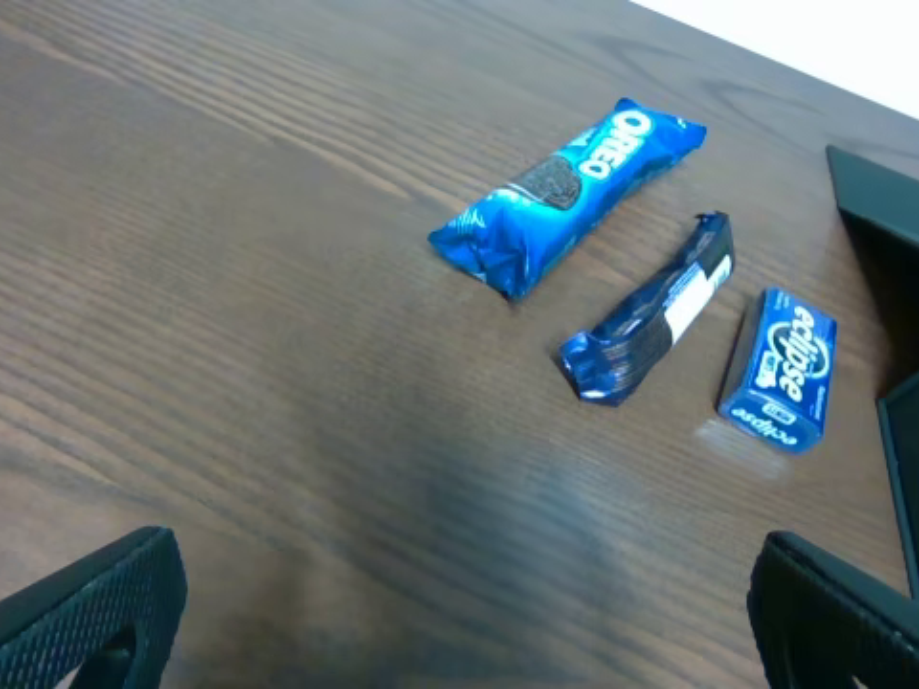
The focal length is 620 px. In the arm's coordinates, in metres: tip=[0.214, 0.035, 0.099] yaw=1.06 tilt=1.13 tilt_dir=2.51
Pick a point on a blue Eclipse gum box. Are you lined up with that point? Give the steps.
Blue Eclipse gum box: at (778, 376)
Where the gripper would land if lowered straight down: (362, 687)
Error right in the image ~ 0.163 m
Error up in the image ~ 0.122 m
Image right, in the arm's axes = (cos(yaw), sin(yaw)) = (cos(1.06), sin(1.06)) = (0.489, 0.872)
Image up, in the arm's axes = (-sin(yaw), cos(yaw)) = (-0.872, 0.489)
Move = error right * image right + error up * image up = 0.163 * (0.489, 0.872) + 0.122 * (-0.872, 0.489) = (-0.027, 0.202) m
New position = tip + move = (0.214, 0.035) + (-0.027, 0.202) = (0.187, 0.237) m
Distance to move = sqrt((-0.027)**2 + 0.202**2) = 0.204 m
Lined up (within 0.02 m)? 0.204 >= 0.02, so no
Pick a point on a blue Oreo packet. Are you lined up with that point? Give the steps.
Blue Oreo packet: at (519, 230)
Where the gripper would land if lowered straight down: (362, 687)
Error right in the image ~ 0.043 m
Error up in the image ~ 0.165 m
Image right, in the arm's axes = (cos(yaw), sin(yaw)) = (cos(1.06), sin(1.06)) = (0.489, 0.872)
Image up, in the arm's axes = (-sin(yaw), cos(yaw)) = (-0.872, 0.489)
Move = error right * image right + error up * image up = 0.043 * (0.489, 0.872) + 0.165 * (-0.872, 0.489) = (-0.123, 0.118) m
New position = tip + move = (0.214, 0.035) + (-0.123, 0.118) = (0.091, 0.153) m
Distance to move = sqrt((-0.123)**2 + 0.118**2) = 0.170 m
Lined up (within 0.02 m)? 0.170 >= 0.02, so no
